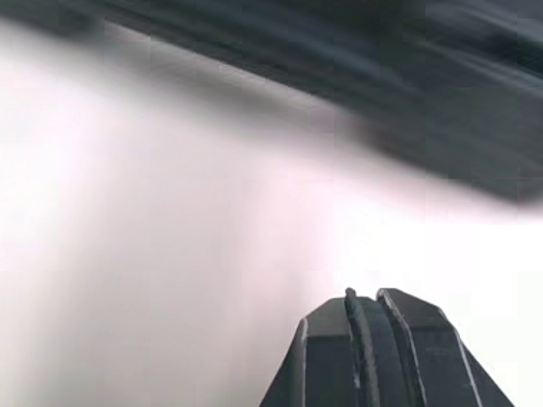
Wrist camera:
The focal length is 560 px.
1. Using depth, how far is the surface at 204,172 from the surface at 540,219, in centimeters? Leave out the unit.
9.2
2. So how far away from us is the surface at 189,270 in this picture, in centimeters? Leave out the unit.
14.2
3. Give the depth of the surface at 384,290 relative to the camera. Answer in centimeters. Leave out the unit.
8.5
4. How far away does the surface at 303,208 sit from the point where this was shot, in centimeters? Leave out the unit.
14.8
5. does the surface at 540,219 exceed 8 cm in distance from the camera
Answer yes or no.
Yes.
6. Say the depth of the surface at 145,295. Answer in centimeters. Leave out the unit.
13.8
